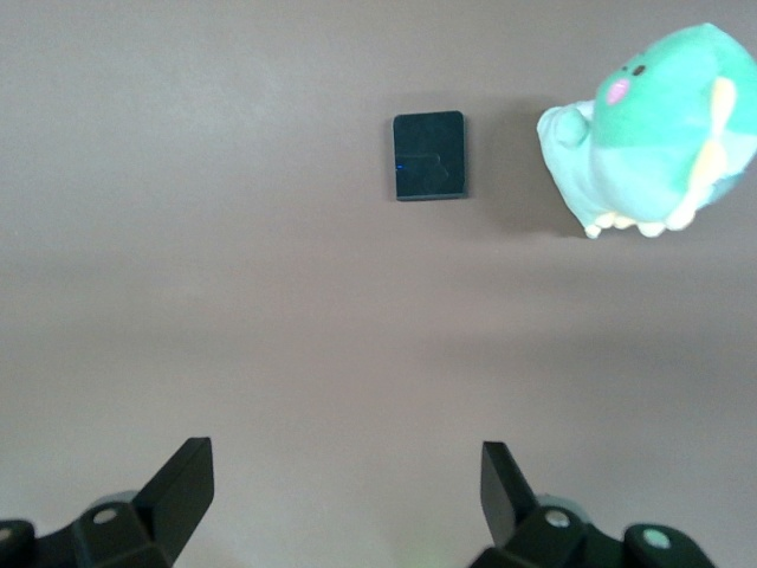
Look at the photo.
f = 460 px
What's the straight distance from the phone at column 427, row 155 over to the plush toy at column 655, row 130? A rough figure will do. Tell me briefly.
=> It's about 22 cm.
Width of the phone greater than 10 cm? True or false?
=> False.
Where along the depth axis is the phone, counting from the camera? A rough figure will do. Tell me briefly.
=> It's roughly 46 cm from the lens.
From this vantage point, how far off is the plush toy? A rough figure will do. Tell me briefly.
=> 30 cm.
